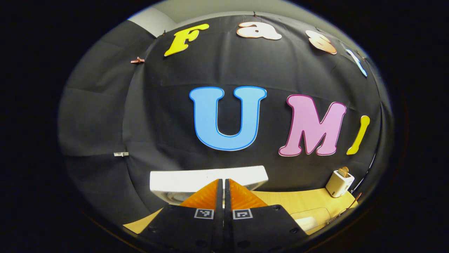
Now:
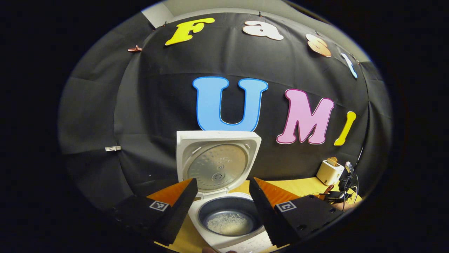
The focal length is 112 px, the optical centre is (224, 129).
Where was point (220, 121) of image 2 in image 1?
[217, 132]
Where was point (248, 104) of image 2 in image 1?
[245, 114]
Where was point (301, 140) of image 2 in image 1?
[308, 152]
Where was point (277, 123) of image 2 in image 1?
[279, 134]
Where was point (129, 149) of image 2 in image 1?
[137, 155]
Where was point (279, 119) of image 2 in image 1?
[282, 129]
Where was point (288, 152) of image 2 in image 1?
[293, 164]
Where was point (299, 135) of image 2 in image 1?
[306, 147]
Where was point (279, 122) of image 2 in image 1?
[282, 132]
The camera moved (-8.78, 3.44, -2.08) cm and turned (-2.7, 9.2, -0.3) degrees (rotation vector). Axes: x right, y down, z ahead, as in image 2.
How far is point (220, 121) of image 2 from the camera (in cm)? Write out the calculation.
In image 1: (217, 132)
Lens distortion: small
With the camera's turn undone = (217, 132) rotated by (2.7, -9.2, 0.3) degrees = (199, 127)
Shift in x = 199 - 220 = -21 px
Pixels from centre = 199 - 224 = -25 px
Depth = (focal length · move right - pixels from centre · move ahead) / shift = (112 · (-8.78) - (-25) · (-2.08)) / (-21) = (-983.36 - 52) / (-21) = -1035.36 / (-21) = 49.3 cm
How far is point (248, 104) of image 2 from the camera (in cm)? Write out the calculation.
In image 1: (245, 114)
Lens distortion: small
With the camera's turn undone = (245, 114) rotated by (2.7, -9.2, 0.3) degrees = (227, 109)
Shift in x = 227 - 248 = -21 px
Pixels from centre = 227 - 224 = 3 px
Depth = (focal length · move right - pixels from centre · move ahead) / shift = (112 · (-8.78) - 3 · (-2.08)) / (-21) = (-983.36 - (-6.24)) / (-21) = -977.12 / (-21) = 46.5 cm
